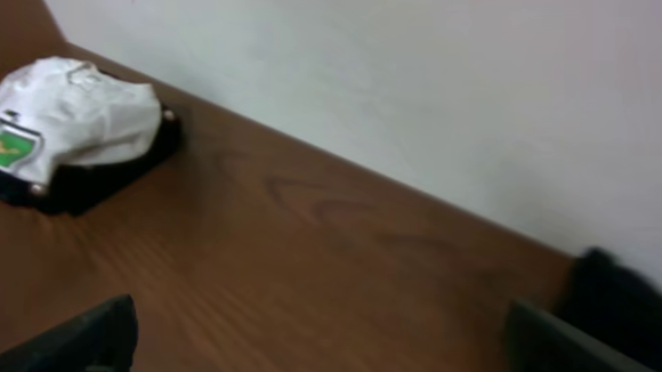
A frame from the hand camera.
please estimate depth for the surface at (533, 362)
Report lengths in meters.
0.084 meters
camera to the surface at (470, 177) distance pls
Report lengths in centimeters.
50.1 centimeters
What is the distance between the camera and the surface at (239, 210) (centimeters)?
54.7 centimeters
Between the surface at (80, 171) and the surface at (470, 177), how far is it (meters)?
0.557 meters
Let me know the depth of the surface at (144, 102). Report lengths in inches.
23.3 inches
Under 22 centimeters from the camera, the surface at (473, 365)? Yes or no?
no
